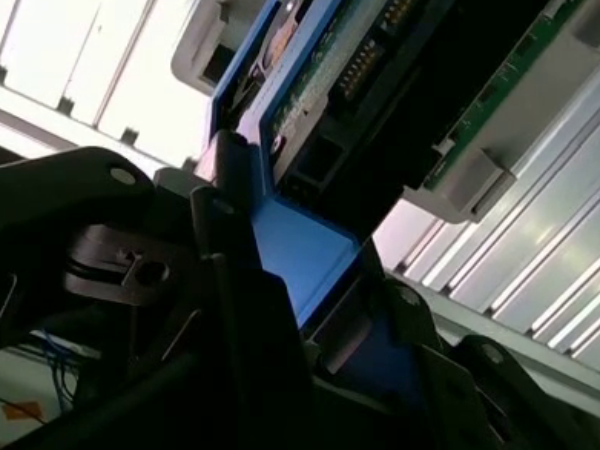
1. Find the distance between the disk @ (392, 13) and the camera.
12.0 centimetres
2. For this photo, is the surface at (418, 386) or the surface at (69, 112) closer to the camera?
the surface at (418, 386)
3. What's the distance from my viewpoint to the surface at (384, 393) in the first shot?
10.4 centimetres
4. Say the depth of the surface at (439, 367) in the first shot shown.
10.1 centimetres
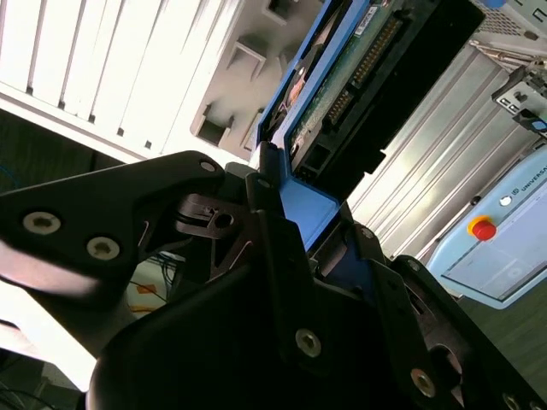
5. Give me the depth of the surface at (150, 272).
147.3 centimetres
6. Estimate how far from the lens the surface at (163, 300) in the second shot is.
155.7 centimetres
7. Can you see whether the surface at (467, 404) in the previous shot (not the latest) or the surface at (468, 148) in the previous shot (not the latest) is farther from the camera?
the surface at (468, 148) in the previous shot (not the latest)
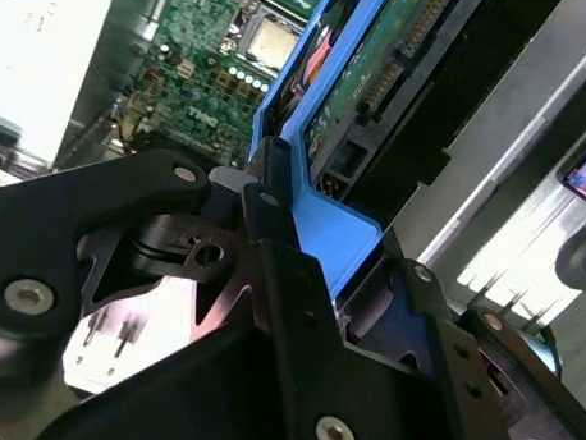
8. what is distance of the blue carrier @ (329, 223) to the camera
13.0 centimetres
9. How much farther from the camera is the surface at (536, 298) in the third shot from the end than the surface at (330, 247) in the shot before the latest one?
30.9 centimetres
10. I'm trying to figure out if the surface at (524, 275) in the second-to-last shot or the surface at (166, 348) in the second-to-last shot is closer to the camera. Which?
the surface at (166, 348) in the second-to-last shot
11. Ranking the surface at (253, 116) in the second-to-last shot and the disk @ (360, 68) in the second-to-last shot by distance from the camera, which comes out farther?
the surface at (253, 116) in the second-to-last shot
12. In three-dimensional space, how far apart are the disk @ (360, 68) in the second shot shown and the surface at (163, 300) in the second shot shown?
161.2 centimetres
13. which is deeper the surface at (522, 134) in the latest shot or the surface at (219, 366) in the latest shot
the surface at (522, 134) in the latest shot
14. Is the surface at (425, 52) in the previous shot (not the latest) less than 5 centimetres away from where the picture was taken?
nope
